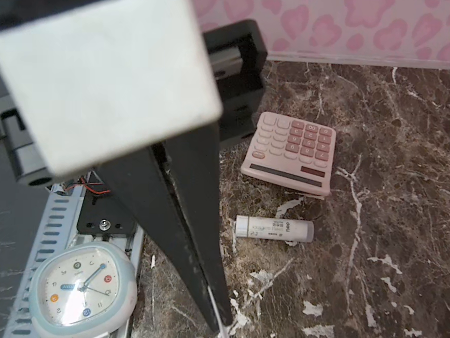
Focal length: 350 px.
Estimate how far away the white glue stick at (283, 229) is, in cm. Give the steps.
True span ≈ 9.8 cm
Endpoints: (235, 226), (313, 232)
Span in pixels = √((313 − 235)² + (232 − 226)²) = 78 px
Distance from the camera = focal length × true span ÷ span in pixels = 350 × 9.8 ÷ 78 = 44.0 cm
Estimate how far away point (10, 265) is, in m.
0.408
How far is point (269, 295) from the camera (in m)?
0.412
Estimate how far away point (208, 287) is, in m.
0.138
